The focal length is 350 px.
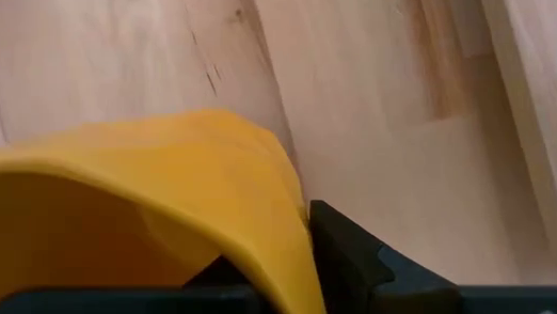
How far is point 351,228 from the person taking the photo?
8.6cm

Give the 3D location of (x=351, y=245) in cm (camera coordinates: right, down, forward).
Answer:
(1.6, 1.9, 7.6)

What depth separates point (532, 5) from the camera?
0.128m

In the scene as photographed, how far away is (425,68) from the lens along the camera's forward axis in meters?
0.173

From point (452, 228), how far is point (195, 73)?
149 mm

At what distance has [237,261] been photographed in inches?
2.39

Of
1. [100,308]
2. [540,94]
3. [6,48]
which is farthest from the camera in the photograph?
[6,48]

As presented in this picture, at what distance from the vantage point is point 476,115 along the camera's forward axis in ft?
0.570

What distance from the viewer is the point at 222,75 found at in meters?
0.171

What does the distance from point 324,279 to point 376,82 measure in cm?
11.4

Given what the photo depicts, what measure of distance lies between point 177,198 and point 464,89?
0.531ft

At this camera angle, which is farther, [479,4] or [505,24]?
[479,4]

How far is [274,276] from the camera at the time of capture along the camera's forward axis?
0.200 ft

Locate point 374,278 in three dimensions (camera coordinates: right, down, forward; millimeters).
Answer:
(17, 22, 62)

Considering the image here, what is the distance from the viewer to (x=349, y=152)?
0.173 meters

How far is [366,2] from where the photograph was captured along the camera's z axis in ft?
0.563

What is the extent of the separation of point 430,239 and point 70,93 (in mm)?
193

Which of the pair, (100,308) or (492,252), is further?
(492,252)

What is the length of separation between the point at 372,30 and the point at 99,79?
13.8 cm

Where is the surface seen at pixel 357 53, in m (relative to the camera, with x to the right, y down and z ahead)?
(0.039, -0.051, 0.172)

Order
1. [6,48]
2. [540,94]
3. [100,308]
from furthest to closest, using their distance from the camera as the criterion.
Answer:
[6,48], [540,94], [100,308]
